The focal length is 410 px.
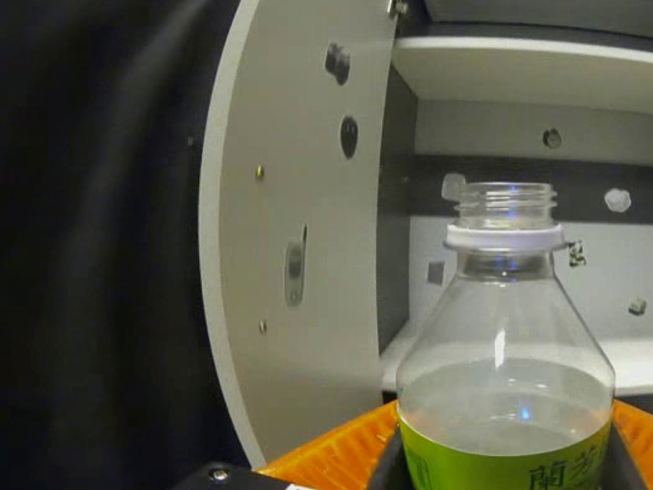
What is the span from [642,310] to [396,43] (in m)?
0.630

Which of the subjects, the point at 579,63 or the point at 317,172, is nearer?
the point at 317,172

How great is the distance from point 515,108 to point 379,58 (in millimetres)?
331

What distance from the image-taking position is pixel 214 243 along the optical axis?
0.652 ft

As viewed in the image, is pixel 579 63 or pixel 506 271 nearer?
pixel 506 271

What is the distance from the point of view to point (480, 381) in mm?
83

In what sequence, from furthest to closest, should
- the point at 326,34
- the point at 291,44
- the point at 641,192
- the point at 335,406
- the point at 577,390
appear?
the point at 641,192 → the point at 335,406 → the point at 326,34 → the point at 291,44 → the point at 577,390

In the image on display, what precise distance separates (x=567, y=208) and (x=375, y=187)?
0.364m

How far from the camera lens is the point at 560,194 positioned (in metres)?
0.556

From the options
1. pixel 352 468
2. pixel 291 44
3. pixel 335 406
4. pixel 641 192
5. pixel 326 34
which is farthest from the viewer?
pixel 641 192

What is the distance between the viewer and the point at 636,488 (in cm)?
5.7

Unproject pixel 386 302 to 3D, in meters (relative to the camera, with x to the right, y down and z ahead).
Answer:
(0.080, 0.090, 0.545)

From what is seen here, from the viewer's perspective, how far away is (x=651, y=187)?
1.591 ft

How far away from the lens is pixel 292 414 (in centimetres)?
25.9

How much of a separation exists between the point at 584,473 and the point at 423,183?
0.616 metres

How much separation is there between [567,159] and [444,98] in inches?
9.36

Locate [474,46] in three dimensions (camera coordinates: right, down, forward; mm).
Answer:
(147, -257, 382)

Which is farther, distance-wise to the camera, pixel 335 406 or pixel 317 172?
pixel 335 406

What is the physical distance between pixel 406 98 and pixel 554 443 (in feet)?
1.914

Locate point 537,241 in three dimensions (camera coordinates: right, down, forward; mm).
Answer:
(50, -1, 85)

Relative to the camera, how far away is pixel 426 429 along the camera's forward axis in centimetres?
8.9

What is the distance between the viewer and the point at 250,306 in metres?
0.223

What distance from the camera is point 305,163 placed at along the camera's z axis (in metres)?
0.268
